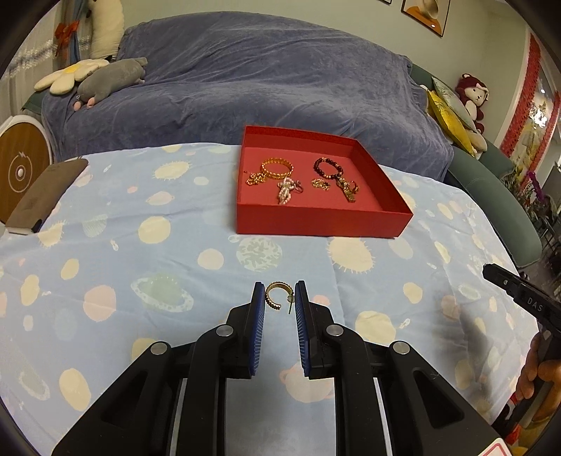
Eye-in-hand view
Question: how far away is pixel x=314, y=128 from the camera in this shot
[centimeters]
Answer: around 79.6 centimeters

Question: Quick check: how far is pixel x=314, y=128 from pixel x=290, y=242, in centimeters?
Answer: around 69.8 centimeters

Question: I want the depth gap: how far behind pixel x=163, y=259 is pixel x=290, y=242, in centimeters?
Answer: around 5.0 centimeters

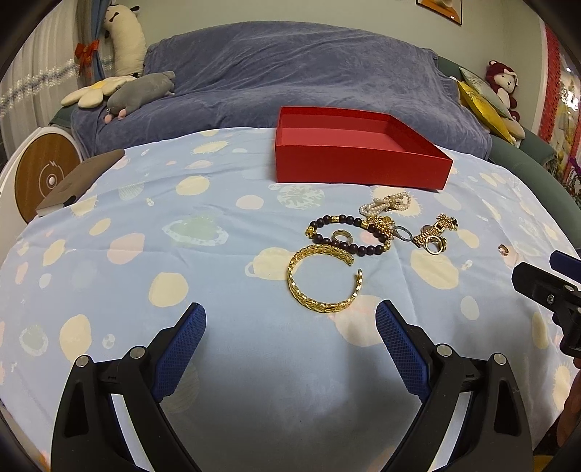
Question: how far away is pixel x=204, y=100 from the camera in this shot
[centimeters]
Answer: around 76.9 centimeters

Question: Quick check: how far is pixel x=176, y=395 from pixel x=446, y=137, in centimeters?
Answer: around 123.2 centimeters

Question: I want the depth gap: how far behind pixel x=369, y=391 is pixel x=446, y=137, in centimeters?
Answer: around 69.1 centimeters

